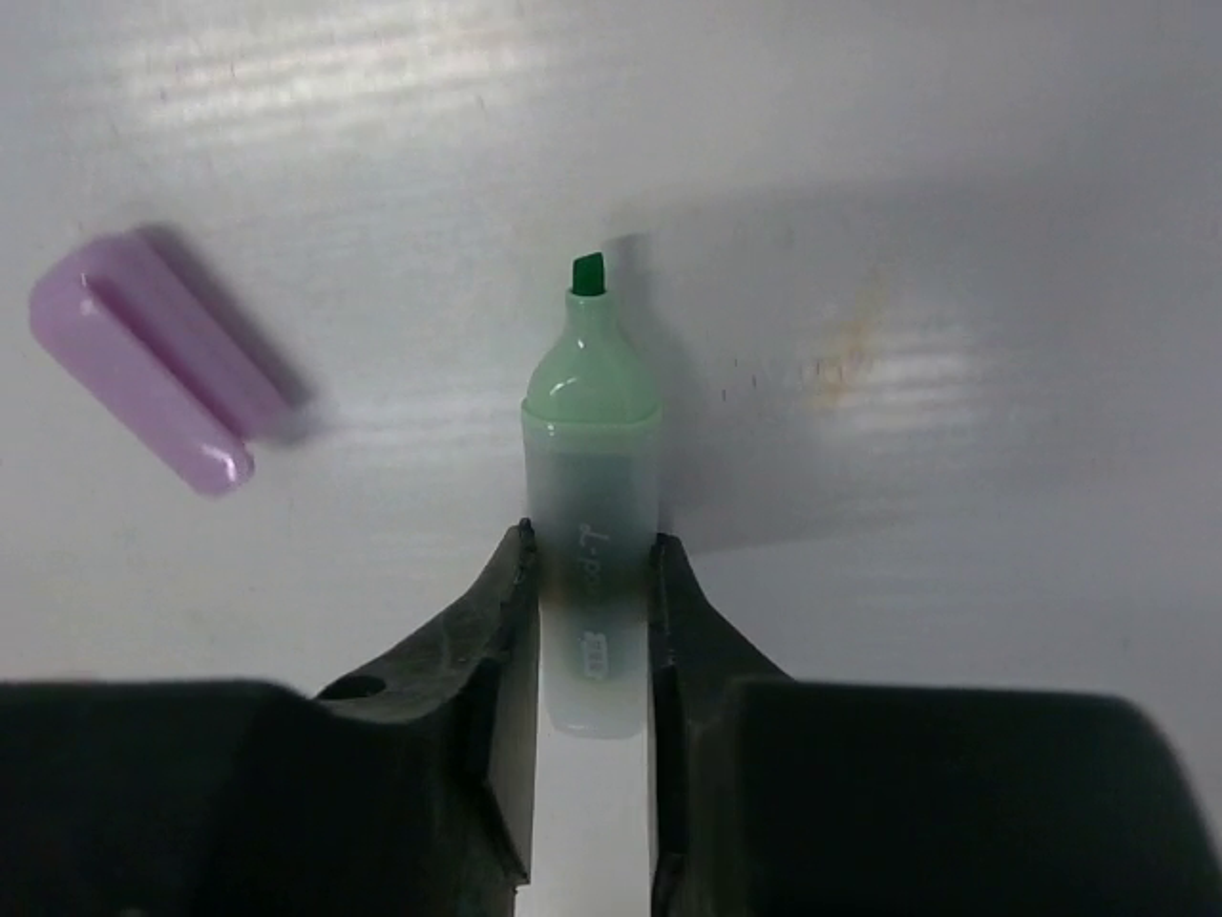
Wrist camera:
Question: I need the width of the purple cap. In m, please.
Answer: Around 0.024 m.

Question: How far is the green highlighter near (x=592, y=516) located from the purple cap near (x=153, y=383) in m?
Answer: Around 0.077 m.

